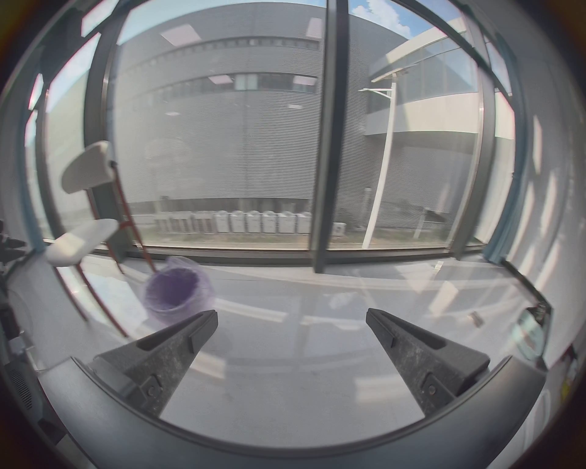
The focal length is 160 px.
Length of the straight line joining pixel (263,234) and pixel (292,329), in cm? Leave out the unit. Answer: 62.3
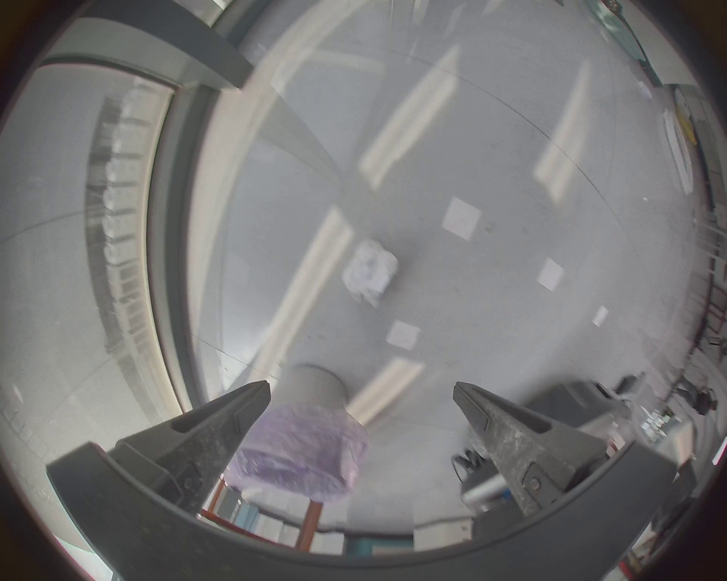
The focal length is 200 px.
Length of the straight line joining pixel (325,424) and pixel (208,214), in cm? Leave out the unit. Answer: 49.8
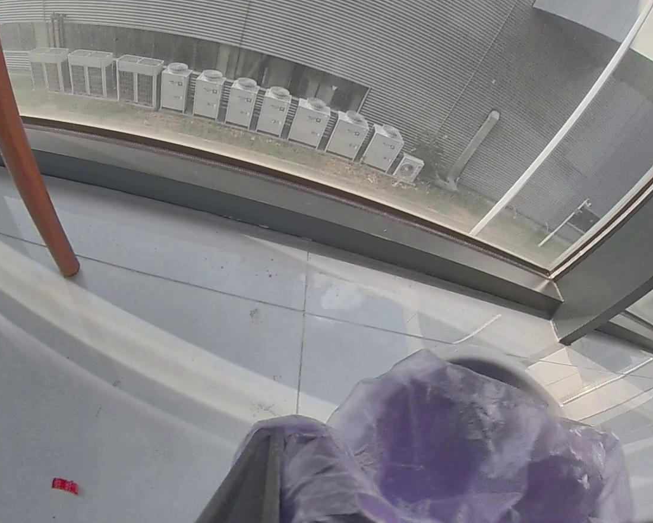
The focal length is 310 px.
Length of the straight line joining pixel (49,315) and pixel (474,267), in cm? Leave out the unit. Answer: 73.6
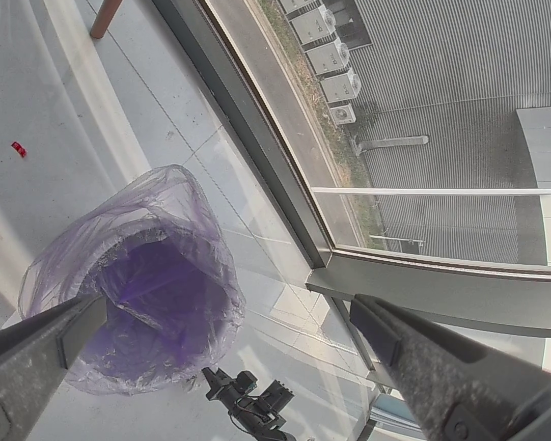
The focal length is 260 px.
Length of the straight line joining pixel (346,45) and pixel (23,160), in cm? Leave out the unit. Answer: 65.8
